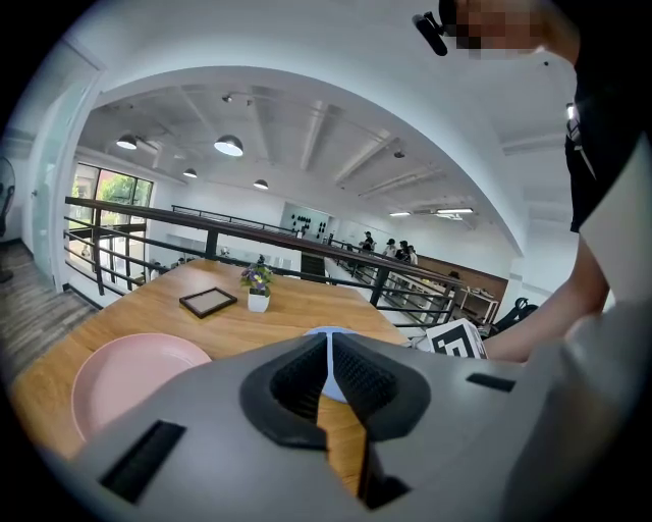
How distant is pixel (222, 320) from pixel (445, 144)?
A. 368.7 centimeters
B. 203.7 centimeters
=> B.
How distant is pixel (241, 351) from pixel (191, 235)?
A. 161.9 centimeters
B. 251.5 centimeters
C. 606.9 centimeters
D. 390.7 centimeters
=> C.
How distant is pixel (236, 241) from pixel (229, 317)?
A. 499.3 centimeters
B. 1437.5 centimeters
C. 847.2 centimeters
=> A.
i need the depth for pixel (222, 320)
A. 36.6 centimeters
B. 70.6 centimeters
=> A.
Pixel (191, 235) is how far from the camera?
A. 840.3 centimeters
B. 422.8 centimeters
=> B.
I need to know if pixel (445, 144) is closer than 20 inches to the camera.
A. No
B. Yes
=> A.
